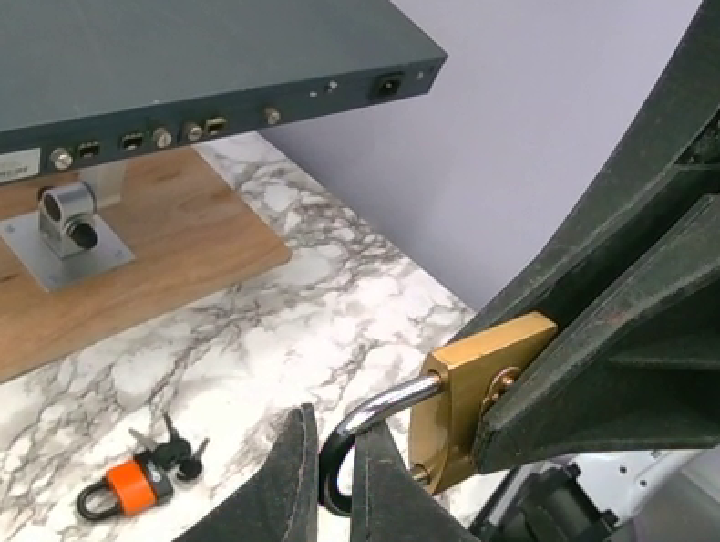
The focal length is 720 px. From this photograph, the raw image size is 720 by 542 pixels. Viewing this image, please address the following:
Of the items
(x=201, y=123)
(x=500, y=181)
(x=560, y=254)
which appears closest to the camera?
(x=560, y=254)

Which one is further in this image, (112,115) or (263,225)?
(263,225)

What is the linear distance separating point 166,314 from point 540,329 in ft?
2.09

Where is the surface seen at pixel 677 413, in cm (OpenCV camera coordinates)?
(8.0, 3.6, 17.5)

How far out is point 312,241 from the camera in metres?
0.90

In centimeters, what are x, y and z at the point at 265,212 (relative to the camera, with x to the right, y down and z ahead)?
(-11.7, -7.1, 90.1)

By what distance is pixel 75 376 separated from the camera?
25.73 inches

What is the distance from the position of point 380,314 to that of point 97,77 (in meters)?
0.47

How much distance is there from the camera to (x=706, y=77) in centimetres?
16.6

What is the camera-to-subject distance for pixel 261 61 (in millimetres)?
532

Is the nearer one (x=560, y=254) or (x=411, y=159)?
(x=560, y=254)

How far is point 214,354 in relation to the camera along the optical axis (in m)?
0.72

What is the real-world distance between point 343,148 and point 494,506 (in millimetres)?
512

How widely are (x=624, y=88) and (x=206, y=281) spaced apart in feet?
1.58

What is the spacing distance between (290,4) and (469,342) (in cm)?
52.0

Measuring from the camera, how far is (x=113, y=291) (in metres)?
0.72

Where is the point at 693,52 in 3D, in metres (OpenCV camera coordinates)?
(0.078, -0.051, 0.170)

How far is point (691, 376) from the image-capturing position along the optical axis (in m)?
0.17

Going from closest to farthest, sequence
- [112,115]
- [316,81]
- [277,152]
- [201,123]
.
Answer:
[112,115] → [201,123] → [316,81] → [277,152]

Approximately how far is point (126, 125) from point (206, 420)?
0.32 meters

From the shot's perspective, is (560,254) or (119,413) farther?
(119,413)

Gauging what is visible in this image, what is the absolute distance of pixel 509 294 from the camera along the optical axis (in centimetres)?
16.0

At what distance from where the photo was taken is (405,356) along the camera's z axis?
817mm
